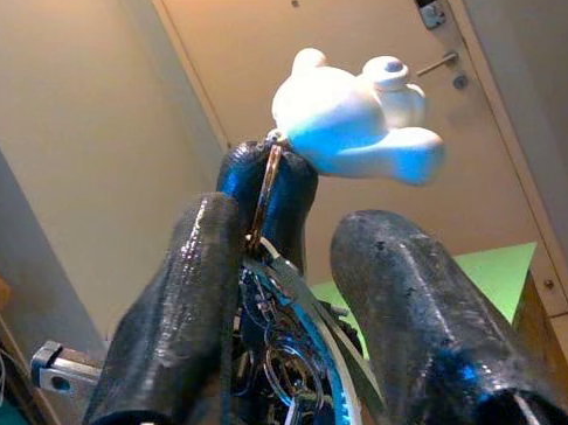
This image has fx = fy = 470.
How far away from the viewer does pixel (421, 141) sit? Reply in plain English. Approximately 12.3 cm.
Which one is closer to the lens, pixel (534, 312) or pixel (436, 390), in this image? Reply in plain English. Pixel (436, 390), by the look of it.
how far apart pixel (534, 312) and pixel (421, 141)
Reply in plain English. The distance is about 94.1 cm.
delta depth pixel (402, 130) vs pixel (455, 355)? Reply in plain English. Looks like 6.9 cm.
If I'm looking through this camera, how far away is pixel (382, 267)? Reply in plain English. 8.1 cm from the camera.
